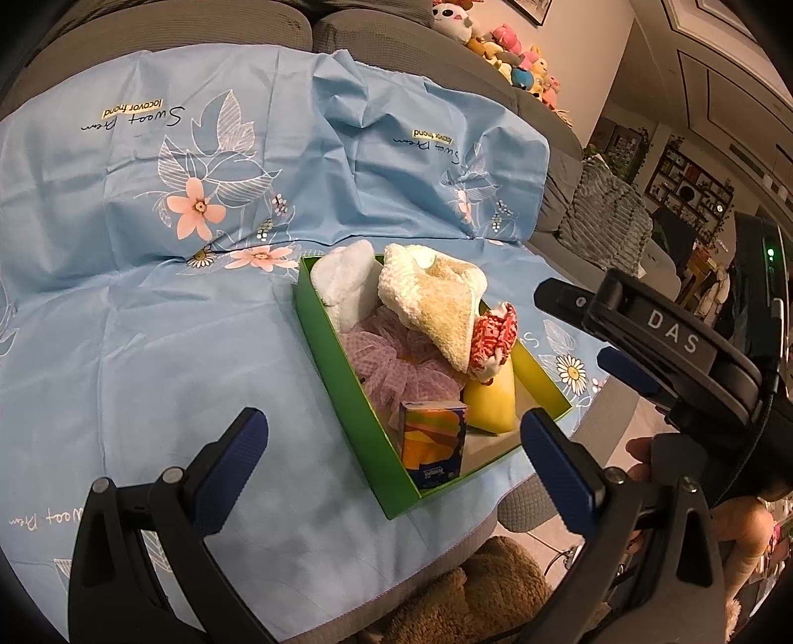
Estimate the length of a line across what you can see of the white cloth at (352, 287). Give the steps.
Actual span ~ 7.5 cm
Endpoints: (334, 248), (367, 316)
Span in the image = sqrt((367 - 334)**2 + (316 - 248)**2) = 76 px
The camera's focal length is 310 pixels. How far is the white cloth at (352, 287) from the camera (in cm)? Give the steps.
Depth = focal length * actual span / span in the image = 310 * 7.5 / 76 = 30.6 cm
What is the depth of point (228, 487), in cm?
7.4
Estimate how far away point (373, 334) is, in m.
0.263
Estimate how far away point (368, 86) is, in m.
0.423
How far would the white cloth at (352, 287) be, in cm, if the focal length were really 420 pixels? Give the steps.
Depth = focal length * actual span / span in the image = 420 * 7.5 / 76 = 41.4 cm
